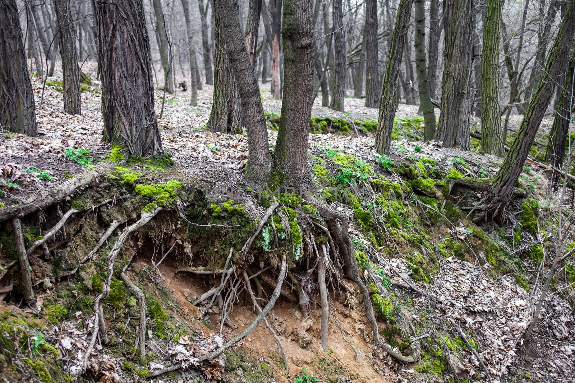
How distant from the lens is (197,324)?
4.21 metres

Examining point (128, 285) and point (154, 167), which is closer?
point (128, 285)

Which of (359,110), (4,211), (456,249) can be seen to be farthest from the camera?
(359,110)

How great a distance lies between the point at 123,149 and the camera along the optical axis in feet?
16.7

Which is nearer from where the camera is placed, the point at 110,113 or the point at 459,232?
the point at 110,113

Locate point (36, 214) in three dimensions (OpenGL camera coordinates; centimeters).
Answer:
(-252, -23, -362)

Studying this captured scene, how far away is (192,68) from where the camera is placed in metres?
13.4

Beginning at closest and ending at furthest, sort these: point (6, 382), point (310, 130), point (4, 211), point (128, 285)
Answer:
point (6, 382) < point (4, 211) < point (128, 285) < point (310, 130)

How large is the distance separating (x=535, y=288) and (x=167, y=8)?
2756 centimetres

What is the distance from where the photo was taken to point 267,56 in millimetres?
26734

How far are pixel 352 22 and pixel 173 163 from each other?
20.8m

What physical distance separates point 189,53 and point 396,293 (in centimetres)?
1216

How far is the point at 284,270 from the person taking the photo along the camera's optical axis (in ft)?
15.1

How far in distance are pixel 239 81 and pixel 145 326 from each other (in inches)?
127

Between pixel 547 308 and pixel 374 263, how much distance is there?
3.44 m

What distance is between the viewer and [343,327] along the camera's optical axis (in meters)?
5.01

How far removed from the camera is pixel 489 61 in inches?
353

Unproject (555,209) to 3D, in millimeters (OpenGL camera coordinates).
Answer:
(5997, -394, -8078)

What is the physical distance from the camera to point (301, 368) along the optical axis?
441 cm

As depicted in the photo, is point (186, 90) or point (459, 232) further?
point (186, 90)

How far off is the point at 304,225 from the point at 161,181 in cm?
197

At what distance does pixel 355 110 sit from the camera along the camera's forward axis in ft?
44.5

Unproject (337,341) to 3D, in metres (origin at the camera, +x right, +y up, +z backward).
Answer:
(0.67, -2.02, -4.87)
